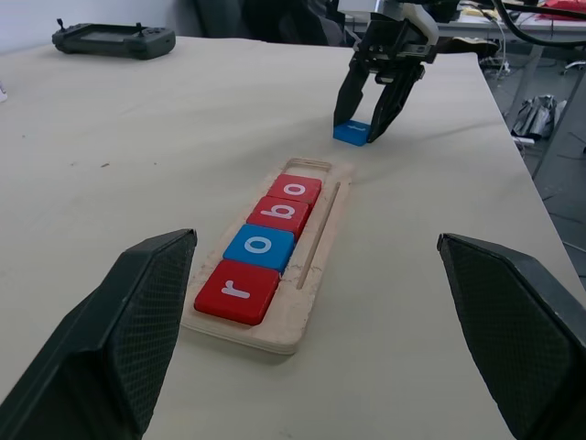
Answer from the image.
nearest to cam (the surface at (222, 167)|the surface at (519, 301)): surface at (519, 301)
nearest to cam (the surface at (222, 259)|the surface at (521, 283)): surface at (521, 283)
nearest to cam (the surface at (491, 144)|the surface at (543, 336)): surface at (543, 336)
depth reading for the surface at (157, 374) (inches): 2.9
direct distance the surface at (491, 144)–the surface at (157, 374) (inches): 14.2
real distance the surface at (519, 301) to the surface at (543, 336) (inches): 0.3
